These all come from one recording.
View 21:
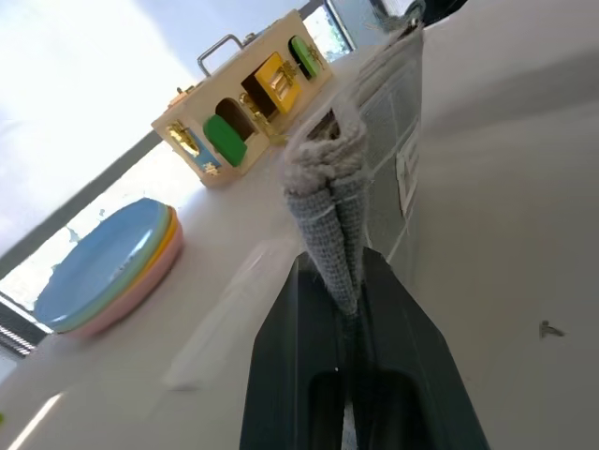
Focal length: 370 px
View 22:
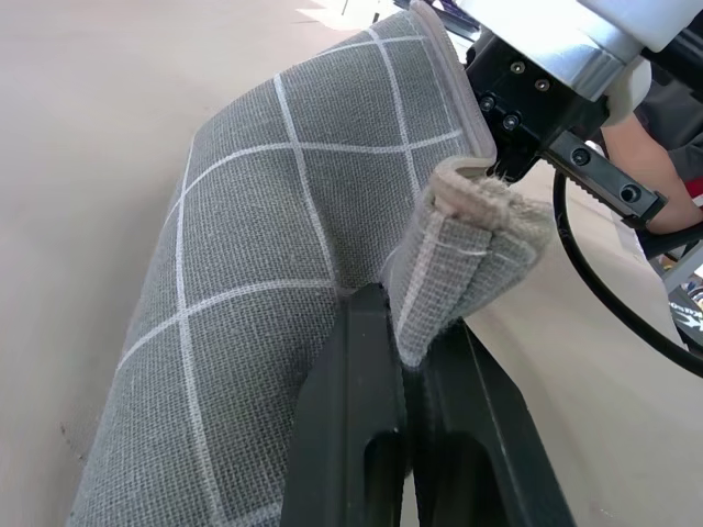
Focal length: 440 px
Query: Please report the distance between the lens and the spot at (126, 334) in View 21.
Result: 37.4 centimeters
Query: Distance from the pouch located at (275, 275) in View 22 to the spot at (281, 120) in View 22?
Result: 5.0 centimeters
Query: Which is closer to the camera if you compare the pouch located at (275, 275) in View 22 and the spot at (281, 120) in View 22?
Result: the pouch located at (275, 275) in View 22
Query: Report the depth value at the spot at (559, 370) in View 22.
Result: 17.3 centimeters
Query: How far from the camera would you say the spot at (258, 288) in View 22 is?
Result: 9.1 centimeters
